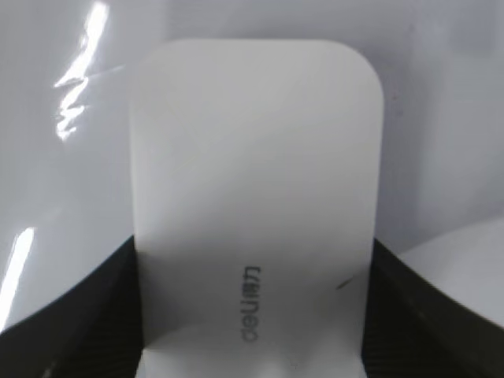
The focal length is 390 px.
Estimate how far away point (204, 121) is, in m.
0.09
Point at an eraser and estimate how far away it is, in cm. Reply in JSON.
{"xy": [252, 182], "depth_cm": 9.4}
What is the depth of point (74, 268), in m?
0.16
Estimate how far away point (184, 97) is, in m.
0.09
